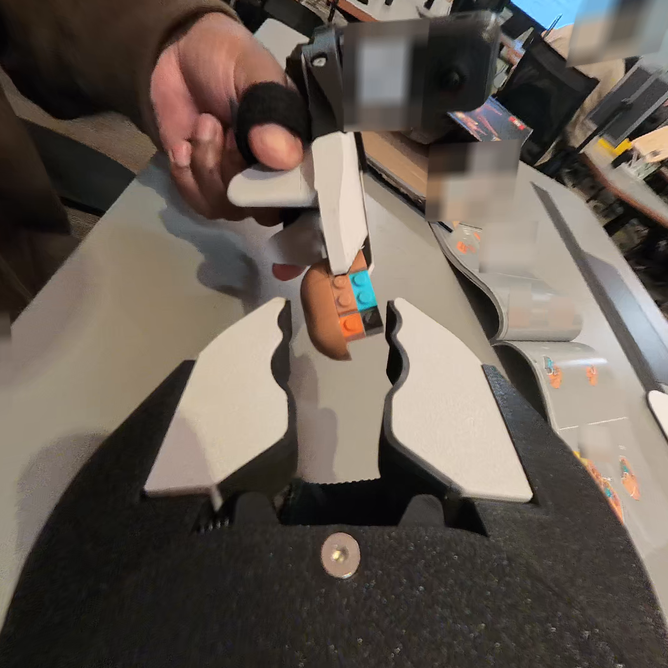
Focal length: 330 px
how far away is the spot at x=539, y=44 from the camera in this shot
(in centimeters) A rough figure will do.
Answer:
~166 centimetres
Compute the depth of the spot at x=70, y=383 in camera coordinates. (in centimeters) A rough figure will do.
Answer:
~16 centimetres
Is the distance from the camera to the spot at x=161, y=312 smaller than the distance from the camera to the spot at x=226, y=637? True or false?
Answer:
false
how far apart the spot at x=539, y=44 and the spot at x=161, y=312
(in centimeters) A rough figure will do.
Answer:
~241 centimetres
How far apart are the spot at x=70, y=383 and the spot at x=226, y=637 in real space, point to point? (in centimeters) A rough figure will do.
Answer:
~16 centimetres
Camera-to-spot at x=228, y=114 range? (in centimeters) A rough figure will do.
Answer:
~17 centimetres
